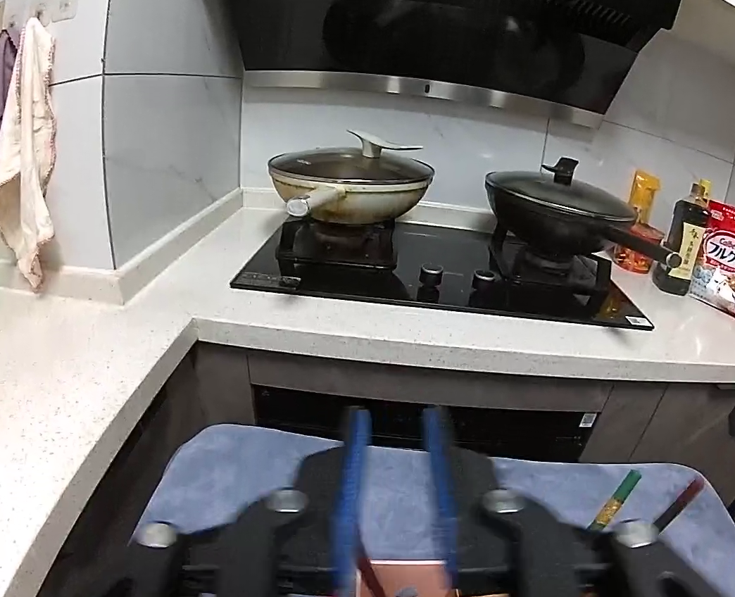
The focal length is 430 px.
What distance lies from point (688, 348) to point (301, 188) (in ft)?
2.444

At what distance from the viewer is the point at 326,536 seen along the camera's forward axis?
75mm

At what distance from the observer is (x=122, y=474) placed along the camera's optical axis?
0.413 metres

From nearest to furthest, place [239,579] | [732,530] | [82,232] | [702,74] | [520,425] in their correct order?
[239,579] → [732,530] → [82,232] → [520,425] → [702,74]

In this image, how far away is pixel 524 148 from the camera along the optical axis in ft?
3.324

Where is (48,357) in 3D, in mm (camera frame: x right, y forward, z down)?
(-441, 474, 78)

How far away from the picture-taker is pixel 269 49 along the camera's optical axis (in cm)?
86.5

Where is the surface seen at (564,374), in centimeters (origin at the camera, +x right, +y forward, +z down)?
(29.7, 60.1, 11.4)

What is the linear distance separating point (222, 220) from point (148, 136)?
372 millimetres

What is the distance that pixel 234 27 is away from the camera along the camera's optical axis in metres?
0.850

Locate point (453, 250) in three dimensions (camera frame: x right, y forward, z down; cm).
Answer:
(18.5, 91.7, -10.3)

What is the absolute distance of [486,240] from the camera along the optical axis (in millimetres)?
999

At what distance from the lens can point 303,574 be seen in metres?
0.066

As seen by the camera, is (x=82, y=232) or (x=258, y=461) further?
(x=82, y=232)

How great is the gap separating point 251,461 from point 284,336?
20.3 centimetres

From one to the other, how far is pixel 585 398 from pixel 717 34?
114.6 centimetres

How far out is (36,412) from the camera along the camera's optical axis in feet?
1.258

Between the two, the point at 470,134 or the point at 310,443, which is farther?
the point at 470,134

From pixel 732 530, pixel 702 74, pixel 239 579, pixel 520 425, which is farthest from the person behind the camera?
pixel 702 74

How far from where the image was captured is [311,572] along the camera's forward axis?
2.61 inches

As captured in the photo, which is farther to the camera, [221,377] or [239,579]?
[221,377]

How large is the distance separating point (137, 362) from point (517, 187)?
686mm

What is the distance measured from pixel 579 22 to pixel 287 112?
727 millimetres
